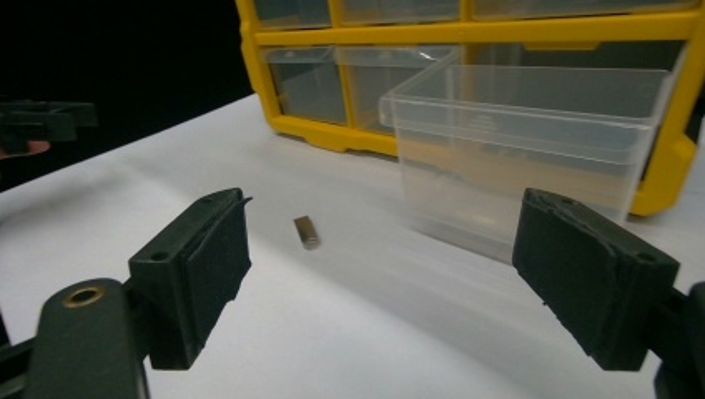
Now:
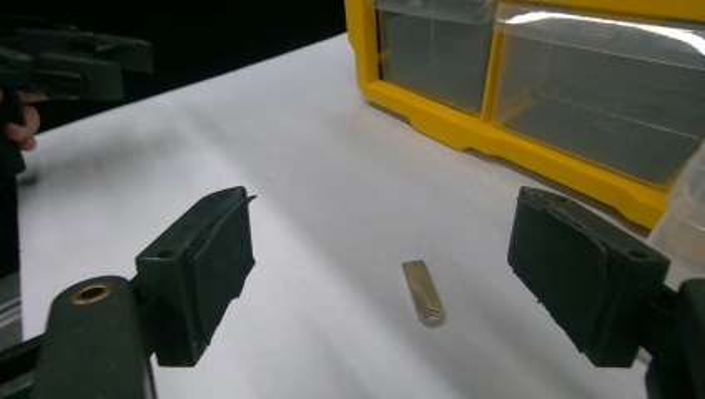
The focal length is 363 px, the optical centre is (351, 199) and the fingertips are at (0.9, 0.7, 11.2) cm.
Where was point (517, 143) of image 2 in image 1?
[374, 137]
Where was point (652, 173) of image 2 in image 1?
[442, 137]
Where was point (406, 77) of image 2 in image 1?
[302, 111]
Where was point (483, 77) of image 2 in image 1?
[341, 97]
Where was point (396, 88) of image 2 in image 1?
[294, 119]
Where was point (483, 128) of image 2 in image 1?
[351, 132]
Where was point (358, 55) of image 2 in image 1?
[262, 100]
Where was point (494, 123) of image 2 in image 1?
[358, 128]
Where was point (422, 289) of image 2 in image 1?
[305, 229]
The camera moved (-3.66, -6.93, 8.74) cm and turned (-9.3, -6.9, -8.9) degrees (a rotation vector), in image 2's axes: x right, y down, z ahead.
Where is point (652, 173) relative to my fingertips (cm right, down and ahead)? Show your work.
Match in image 1: (442, 137)
Lens distortion: small
Corrected for the turn = (442, 137) rotated by (9.3, 6.9, 8.9) degrees = (509, 90)
Shift in x = 509 - 652 = -143 px
Pixels from centre = 509 - 351 = 158 px
Depth = (focal length * move right - pixels from centre * move ahead) / shift = (363 * (-3.66) - 158 * 8.74) / (-143) = (-1328.58 - 1380.92) / (-143) = -2709.5 / (-143) = 18.9 cm
Right of the camera ≈ 15.8 cm
Down from the camera ≈ -1.3 cm
Offset = (right, down, depth) - fingertips = (15.8, -1.3, 18.9) - (0.9, 0.7, 11.2) = (14.9, -2.0, 7.7) cm
If I closed now, would that point be between the fingertips? no
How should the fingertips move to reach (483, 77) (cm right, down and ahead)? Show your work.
Match in image 1: (341, 97)
Lens distortion: small
Corrected for the turn = (341, 97) rotated by (9.3, 6.9, 8.9) degrees = (407, 32)
Shift in x = 407 - 483 = -76 px
Pixels from centre = 407 - 351 = 56 px
Depth = (focal length * move right - pixels from centre * move ahead) / shift = (363 * (-3.66) - 56 * 8.74) / (-76) = (-1328.58 - 489.44) / (-76) = -1818.02 / (-76) = 23.9 cm
Right of the camera = (x - centre x) * depth / focal length = (483 - 351) * 23.9 / 363 = 8.7 cm
Down from the camera = (y - centre y) * depth / focal length = (77 - 199) * 23.9 / 363 = -8.0 cm
Offset = (right, down, depth) - fingertips = (8.7, -8.0, 23.9) - (0.9, 0.7, 11.2) = (7.8, -8.7, 12.7) cm
If I closed now, would that point be between the fingertips? no
